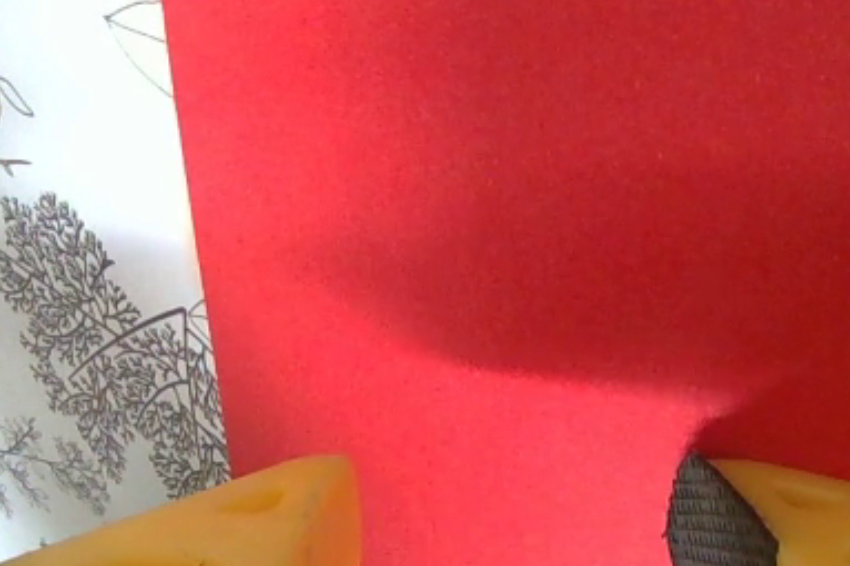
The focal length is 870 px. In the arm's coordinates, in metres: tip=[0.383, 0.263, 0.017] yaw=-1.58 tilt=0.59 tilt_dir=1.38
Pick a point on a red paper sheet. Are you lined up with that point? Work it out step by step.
Red paper sheet: at (567, 16)
Going straight down, the gripper lands at: (565, 458)
Error right in the image ≈ 0.001 m
Error up in the image ≈ 0.050 m
Image right, in the arm's axes = (cos(yaw), sin(yaw)) = (cos(-1.58), sin(-1.58)) = (-0.009, -1.000)
Image up, in the arm's axes = (-sin(yaw), cos(yaw)) = (1.000, -0.009)
Move = error right × image right + error up × image up = 0.001 × (-0.009, -1.000) + 0.050 × (1.000, -0.009) = (0.050, -0.001) m
Target = tip + move = (0.383, 0.263) + (0.050, -0.001) = (0.433, 0.262) m
Distance to move = √(0.050² + (-0.001)²) = 0.050 m
Lined up (within 0.02 m)? 0.050 ≥ 0.02, so no
